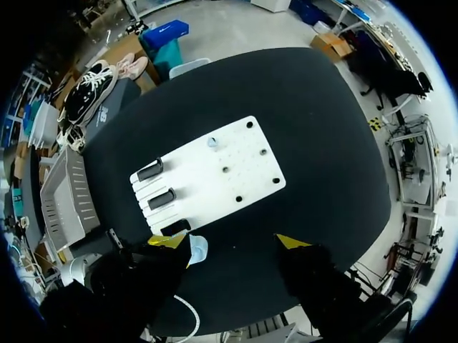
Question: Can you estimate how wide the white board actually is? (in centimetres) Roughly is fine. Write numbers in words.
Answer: Sixteen centimetres

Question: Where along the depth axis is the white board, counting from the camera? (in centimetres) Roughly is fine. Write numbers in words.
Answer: Twenty-nine centimetres

